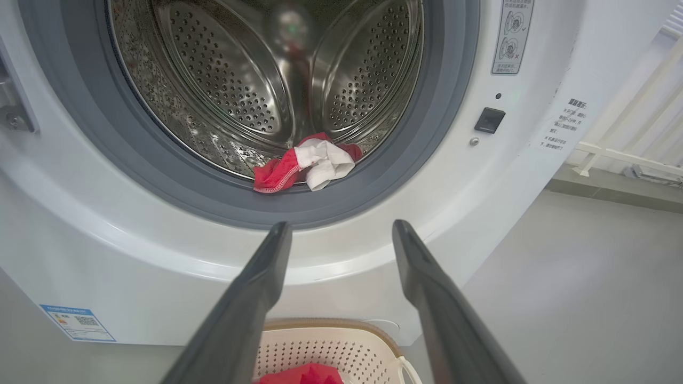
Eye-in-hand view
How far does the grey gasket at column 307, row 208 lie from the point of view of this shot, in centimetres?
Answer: 28.5 cm
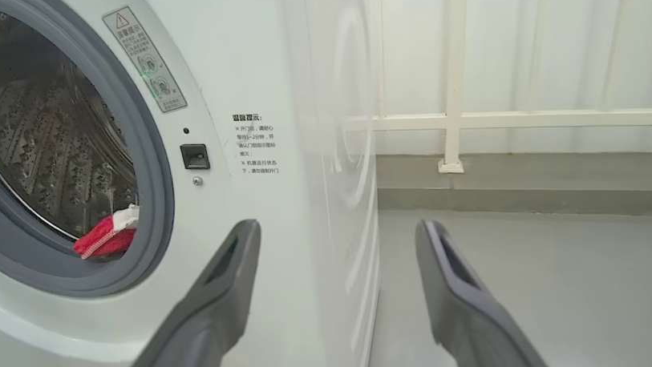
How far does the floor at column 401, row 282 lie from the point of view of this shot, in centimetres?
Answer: 85.0 cm
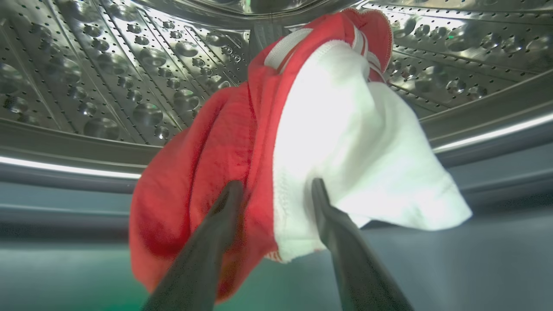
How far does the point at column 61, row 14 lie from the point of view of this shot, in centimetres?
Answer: 20.1 cm
